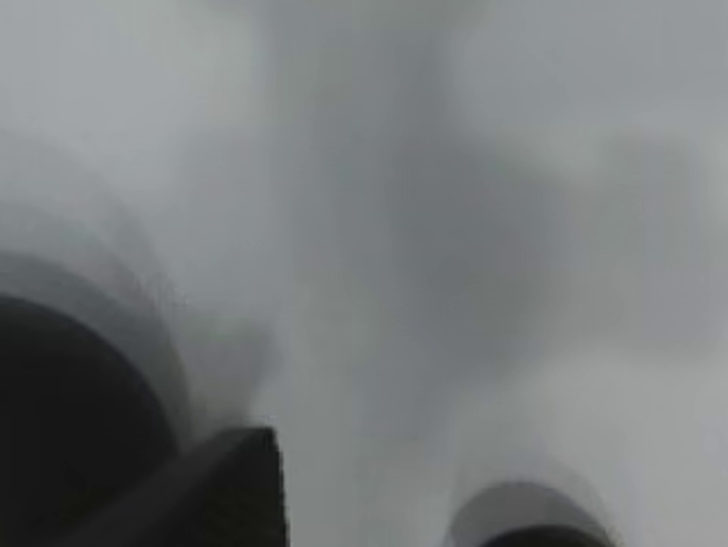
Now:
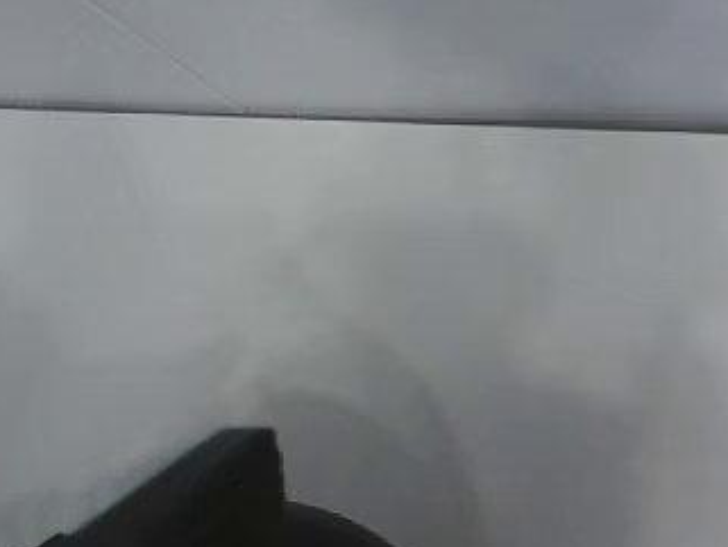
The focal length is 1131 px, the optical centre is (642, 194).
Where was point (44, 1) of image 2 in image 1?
out of view
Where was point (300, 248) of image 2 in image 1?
out of view
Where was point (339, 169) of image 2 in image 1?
out of view
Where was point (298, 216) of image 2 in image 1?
out of view
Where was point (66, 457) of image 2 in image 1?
out of view
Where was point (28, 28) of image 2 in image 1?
out of view
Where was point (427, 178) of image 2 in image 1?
out of view
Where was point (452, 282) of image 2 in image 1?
out of view
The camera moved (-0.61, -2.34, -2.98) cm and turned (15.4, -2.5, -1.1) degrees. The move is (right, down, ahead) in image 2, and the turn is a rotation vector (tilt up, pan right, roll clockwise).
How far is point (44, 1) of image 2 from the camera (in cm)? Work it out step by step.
Same point in image 1: out of view, so can't triangulate
Estimated depth ≈ 43.4 cm
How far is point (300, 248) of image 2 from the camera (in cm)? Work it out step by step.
Same point in image 1: out of view, so can't triangulate
Estimated depth ≈ 43.8 cm
